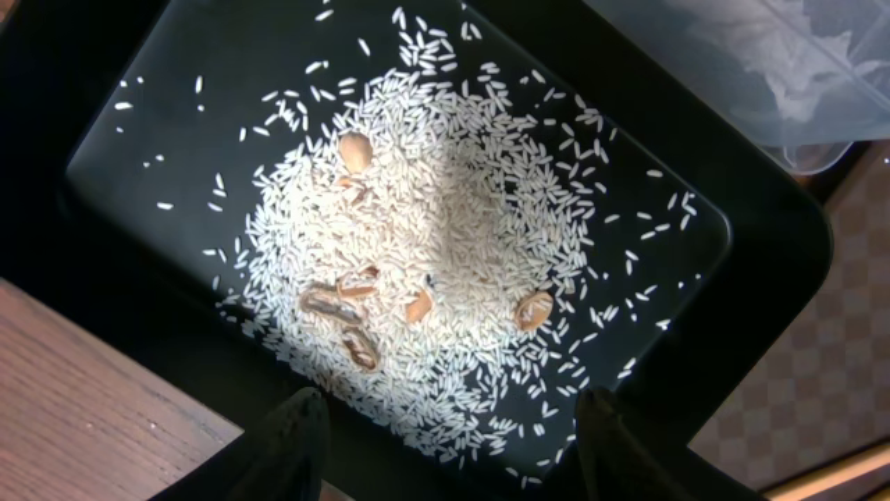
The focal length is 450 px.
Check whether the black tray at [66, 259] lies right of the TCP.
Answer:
no
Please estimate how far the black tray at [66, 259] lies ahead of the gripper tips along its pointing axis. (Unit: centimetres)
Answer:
8.1 centimetres
